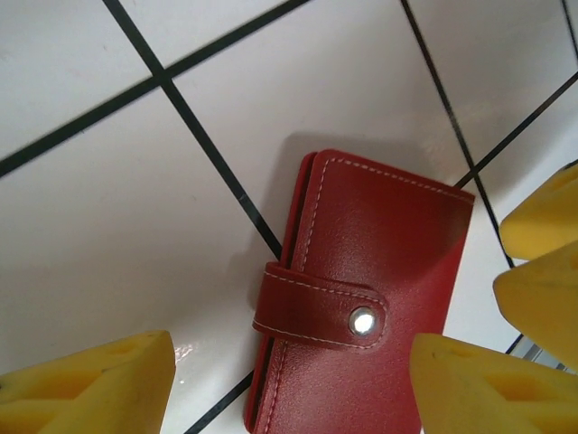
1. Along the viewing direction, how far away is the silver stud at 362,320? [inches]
4.7 in
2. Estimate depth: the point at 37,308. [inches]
3.9 in
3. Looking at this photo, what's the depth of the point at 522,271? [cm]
10.0 cm
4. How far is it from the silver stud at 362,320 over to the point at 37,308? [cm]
9.8 cm
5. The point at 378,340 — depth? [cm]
12.5 cm
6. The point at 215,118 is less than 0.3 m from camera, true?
Yes
